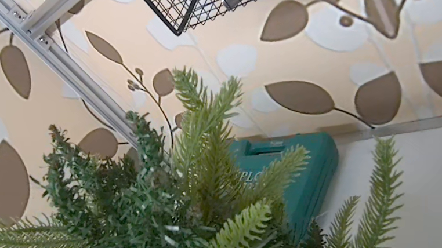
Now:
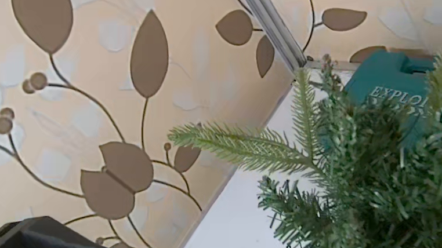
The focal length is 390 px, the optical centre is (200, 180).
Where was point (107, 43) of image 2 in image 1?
out of view
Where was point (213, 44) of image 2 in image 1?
hidden
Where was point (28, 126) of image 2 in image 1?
out of view
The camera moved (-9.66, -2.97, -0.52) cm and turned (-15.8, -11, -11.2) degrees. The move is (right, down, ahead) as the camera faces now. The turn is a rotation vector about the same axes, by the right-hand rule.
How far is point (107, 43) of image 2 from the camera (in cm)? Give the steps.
In image 1: out of view, so can't triangulate
Depth ≈ 70.6 cm
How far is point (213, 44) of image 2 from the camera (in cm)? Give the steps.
In image 1: hidden, so can't triangulate
Depth ≈ 82.0 cm
